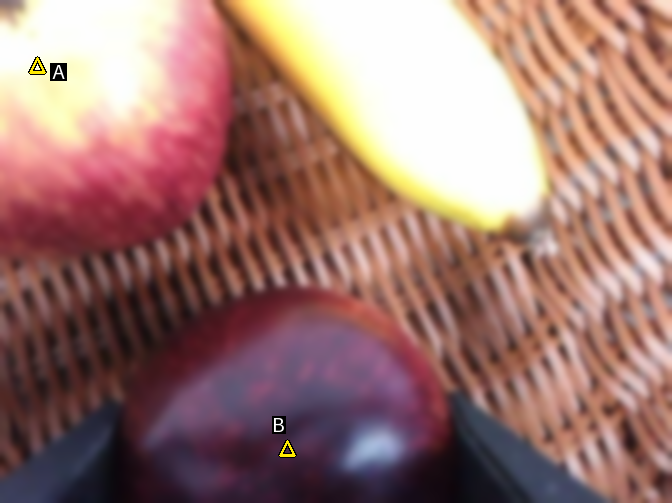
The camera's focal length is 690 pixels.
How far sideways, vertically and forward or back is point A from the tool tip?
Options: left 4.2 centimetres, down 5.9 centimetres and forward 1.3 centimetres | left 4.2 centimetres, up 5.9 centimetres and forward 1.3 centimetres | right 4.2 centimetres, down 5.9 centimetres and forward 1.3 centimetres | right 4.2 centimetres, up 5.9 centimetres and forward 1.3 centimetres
left 4.2 centimetres, up 5.9 centimetres and forward 1.3 centimetres
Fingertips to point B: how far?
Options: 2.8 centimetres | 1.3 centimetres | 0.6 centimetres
2.8 centimetres
